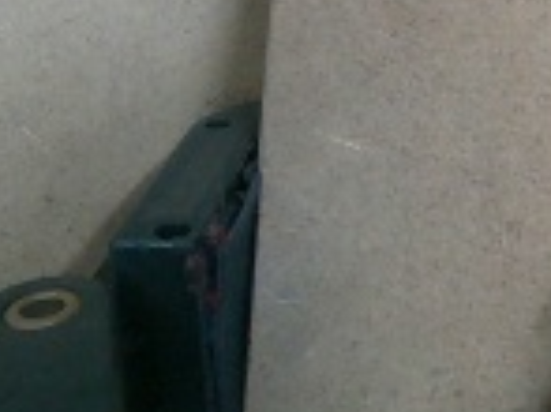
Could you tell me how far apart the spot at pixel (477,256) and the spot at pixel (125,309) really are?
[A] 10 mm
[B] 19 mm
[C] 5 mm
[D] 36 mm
[D] 36 mm
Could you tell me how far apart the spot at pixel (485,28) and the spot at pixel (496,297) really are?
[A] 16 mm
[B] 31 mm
[B] 31 mm
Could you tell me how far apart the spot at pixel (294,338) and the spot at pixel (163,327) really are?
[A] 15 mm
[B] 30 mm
[A] 15 mm
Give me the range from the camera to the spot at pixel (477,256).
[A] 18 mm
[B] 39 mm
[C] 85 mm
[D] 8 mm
[C] 85 mm
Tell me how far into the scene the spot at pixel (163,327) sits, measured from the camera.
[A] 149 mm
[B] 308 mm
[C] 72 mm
[C] 72 mm
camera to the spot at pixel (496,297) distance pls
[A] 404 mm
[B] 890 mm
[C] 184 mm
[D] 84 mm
[D] 84 mm
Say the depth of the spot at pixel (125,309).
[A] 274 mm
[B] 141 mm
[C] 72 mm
[C] 72 mm
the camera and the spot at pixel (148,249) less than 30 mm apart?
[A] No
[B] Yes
[A] No
